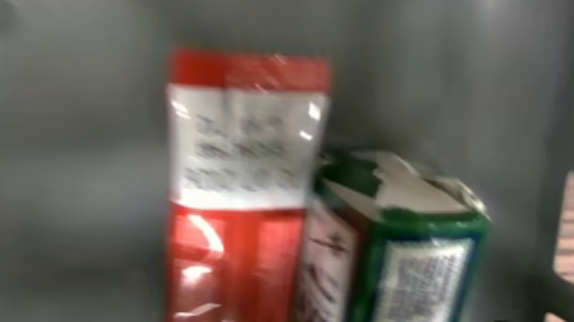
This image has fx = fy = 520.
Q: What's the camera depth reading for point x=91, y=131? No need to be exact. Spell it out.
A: eleven centimetres
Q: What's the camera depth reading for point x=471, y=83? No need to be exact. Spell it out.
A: twelve centimetres
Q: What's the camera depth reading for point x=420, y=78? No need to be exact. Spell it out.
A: twelve centimetres
